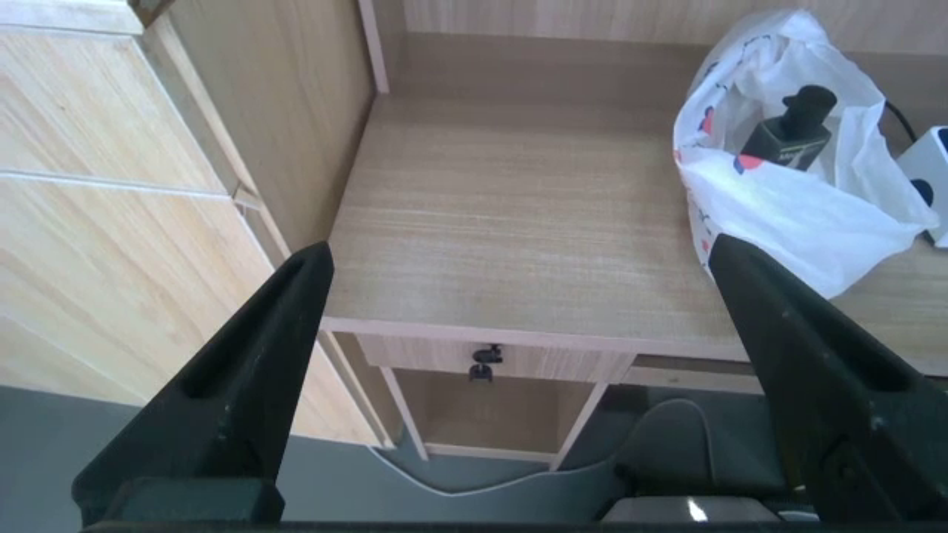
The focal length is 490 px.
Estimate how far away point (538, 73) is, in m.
0.637
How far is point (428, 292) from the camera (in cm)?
44.7
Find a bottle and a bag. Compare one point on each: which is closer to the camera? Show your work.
Bottle: pixel (788, 139), depth ≈ 42.9 cm
Bag: pixel (837, 215), depth ≈ 37.1 cm
Comparison: 37.1 < 42.9
Closer: bag
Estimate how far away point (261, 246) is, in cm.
42.3
